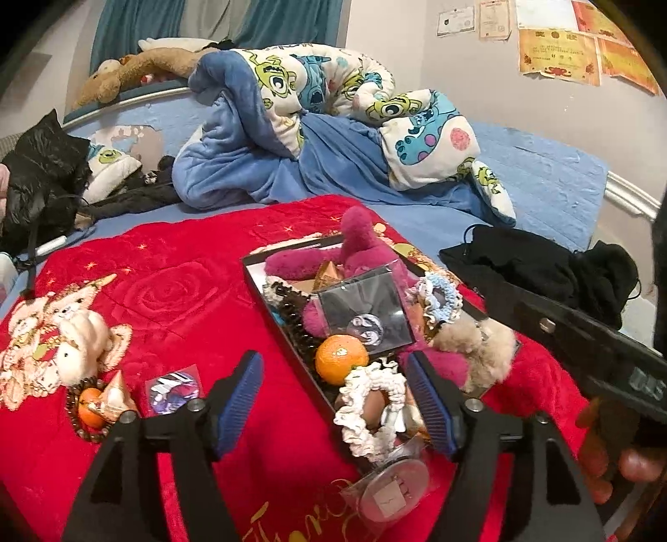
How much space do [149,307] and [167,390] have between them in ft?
0.52

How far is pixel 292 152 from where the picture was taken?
0.71 meters

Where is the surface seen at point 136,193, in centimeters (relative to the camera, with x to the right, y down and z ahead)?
(-70.4, -32.8, 66.1)

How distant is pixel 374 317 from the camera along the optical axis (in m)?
0.21

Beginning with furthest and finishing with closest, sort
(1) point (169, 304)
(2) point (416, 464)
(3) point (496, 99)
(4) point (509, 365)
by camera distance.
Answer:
(3) point (496, 99) → (1) point (169, 304) → (4) point (509, 365) → (2) point (416, 464)

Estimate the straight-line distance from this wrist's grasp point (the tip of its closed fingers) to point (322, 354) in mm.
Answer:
53

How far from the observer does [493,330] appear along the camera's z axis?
0.18 m

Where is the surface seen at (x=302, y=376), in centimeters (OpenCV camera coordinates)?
(-2.8, 8.1, 21.8)

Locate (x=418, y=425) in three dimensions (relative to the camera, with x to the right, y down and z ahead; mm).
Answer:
(57, 95, 148)

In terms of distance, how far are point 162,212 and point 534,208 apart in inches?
49.95

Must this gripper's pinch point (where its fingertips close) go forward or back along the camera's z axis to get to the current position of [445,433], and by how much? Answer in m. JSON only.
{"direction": "back", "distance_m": 0.068}

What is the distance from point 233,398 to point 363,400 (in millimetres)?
91

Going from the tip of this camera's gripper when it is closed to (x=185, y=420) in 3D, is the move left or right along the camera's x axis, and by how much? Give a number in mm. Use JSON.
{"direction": "left", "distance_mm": 47}

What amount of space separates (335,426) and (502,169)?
1034 millimetres

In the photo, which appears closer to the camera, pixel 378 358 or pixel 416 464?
pixel 416 464

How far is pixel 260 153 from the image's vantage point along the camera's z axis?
694 mm

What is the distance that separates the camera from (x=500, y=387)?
0.22 m

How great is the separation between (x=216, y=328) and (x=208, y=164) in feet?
1.84

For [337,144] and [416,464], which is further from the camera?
[337,144]

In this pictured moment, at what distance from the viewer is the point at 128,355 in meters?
0.22

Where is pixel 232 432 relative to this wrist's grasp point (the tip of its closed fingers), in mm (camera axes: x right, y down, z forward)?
(-34, 15, -59)

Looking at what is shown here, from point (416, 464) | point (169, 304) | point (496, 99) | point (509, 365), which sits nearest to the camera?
point (416, 464)

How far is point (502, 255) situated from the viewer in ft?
1.42

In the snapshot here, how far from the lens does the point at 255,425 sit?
0.610 ft

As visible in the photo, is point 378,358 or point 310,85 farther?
point 310,85

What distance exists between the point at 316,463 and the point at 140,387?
0.19m

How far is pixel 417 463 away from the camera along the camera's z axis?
0.13m
